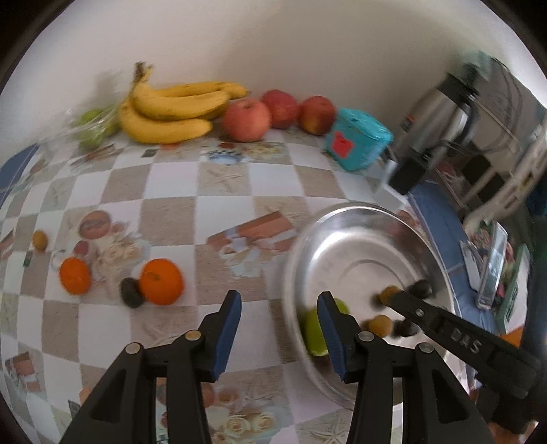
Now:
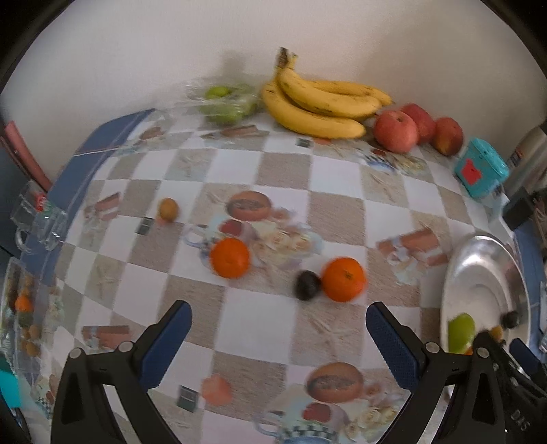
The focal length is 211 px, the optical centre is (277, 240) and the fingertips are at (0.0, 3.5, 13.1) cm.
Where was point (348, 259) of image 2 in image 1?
[159, 260]
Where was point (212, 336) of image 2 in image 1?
[76, 351]
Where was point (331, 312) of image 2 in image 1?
[161, 317]
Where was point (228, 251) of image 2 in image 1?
[67, 270]
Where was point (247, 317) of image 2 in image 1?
[95, 329]
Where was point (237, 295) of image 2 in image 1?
[86, 310]
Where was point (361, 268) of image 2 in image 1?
[178, 268]
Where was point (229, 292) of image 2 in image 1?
[81, 308]
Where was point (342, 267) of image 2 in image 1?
[151, 269]
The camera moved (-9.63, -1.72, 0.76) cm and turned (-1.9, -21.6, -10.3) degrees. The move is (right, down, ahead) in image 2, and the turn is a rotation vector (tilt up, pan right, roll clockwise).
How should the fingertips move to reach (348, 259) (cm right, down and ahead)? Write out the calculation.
In image 1: (159, 260)
Lens distortion: too large to triangulate
Depth: about 17.1 cm
Right of the camera: about 6.1 cm
Down from the camera: about 1.6 cm
From the fingertips = (right, down, depth) - fingertips = (6.1, 1.6, 17.1) - (0.0, 3.5, 13.1) = (6.1, -1.9, 4.0) cm
Between the fingers? no
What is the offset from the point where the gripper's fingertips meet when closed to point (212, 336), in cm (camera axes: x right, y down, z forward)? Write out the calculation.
In image 1: (76, 351)
Lens distortion: too large to triangulate
Depth: about 17.0 cm
Right of the camera: about -5.9 cm
Down from the camera: about 8.7 cm
From the fingertips = (right, down, depth) - fingertips = (-5.9, 8.7, 17.0) - (0.0, 3.5, 13.1) = (-5.9, 5.2, 3.9) cm
Between the fingers? no
